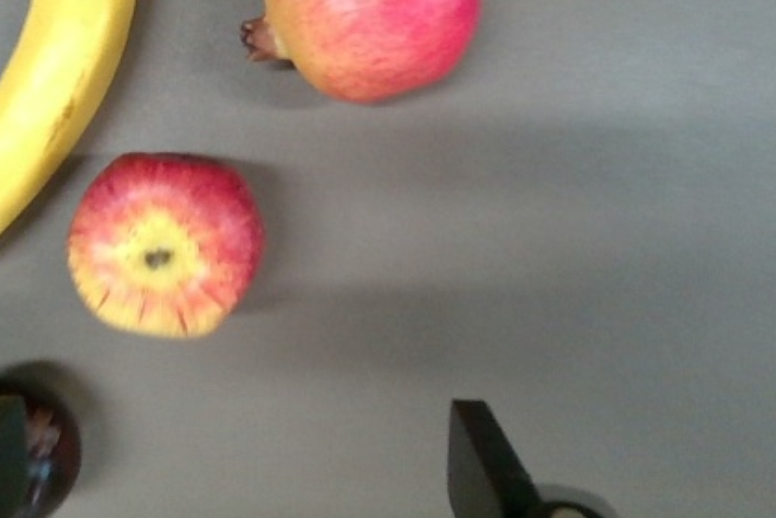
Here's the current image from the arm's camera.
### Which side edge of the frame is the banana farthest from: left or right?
right

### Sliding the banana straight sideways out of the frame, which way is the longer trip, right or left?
right

